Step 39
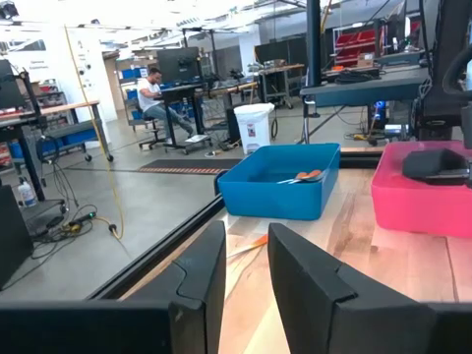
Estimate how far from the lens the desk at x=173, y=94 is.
470 centimetres

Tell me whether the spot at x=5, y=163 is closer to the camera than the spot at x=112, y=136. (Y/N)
Y

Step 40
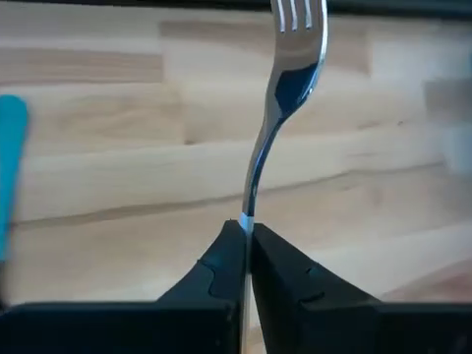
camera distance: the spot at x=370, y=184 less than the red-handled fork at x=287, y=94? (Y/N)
N

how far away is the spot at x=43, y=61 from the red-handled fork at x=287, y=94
17 centimetres

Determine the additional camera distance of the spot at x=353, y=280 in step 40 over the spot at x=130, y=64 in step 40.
4 centimetres

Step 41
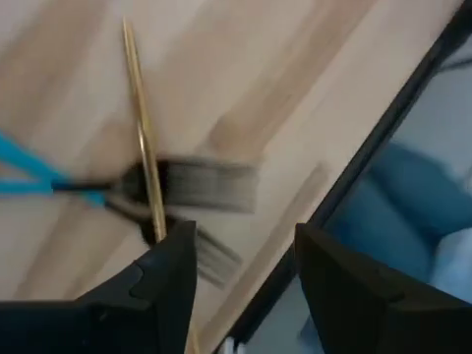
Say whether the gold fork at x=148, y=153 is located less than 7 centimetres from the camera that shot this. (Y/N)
N

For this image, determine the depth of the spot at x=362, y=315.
7 centimetres

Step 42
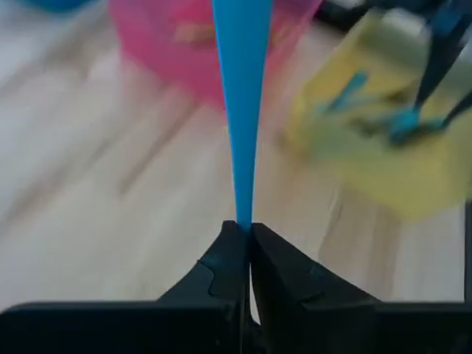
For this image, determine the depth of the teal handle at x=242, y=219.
10 centimetres

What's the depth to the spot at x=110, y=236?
25 centimetres

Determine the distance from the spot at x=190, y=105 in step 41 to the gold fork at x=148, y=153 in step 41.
3 centimetres

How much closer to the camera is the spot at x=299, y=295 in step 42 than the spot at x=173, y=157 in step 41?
10 centimetres

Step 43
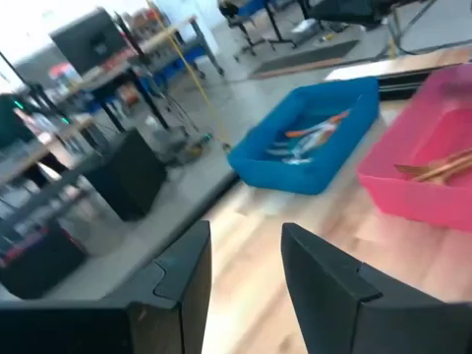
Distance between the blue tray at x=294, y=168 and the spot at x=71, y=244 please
237 centimetres

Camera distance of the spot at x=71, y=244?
235 centimetres

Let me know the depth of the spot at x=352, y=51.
336 centimetres

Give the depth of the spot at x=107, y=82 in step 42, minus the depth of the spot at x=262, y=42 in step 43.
-496 centimetres

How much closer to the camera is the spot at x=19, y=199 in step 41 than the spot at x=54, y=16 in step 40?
7 centimetres

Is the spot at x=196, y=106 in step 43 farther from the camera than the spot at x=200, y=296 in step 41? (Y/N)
Y

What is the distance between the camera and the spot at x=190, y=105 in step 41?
16 centimetres

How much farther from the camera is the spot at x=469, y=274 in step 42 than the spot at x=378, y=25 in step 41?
11 centimetres

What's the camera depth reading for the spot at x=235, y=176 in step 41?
18 centimetres

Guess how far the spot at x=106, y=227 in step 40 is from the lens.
20 centimetres

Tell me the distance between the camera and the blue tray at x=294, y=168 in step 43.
47 centimetres

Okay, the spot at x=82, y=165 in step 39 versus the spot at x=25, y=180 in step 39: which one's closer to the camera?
the spot at x=25, y=180 in step 39

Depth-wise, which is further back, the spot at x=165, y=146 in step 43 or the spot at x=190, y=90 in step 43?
the spot at x=190, y=90 in step 43

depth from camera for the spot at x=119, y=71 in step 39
554 centimetres

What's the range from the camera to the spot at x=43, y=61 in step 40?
19 centimetres

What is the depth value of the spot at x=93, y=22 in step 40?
20 centimetres

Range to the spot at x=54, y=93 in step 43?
314 centimetres

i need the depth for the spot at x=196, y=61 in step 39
473 centimetres

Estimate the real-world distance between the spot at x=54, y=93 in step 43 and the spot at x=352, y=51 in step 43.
309 centimetres

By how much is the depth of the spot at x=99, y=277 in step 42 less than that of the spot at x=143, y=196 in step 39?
311 centimetres

